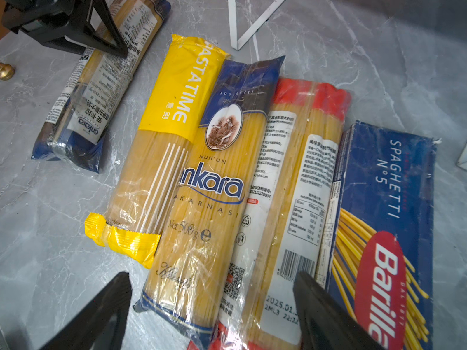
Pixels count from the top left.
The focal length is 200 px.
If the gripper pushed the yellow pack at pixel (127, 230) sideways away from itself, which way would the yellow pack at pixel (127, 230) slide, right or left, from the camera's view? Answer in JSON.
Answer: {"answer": "left"}
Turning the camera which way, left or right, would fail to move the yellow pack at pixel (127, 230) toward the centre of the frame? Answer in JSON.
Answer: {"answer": "right"}
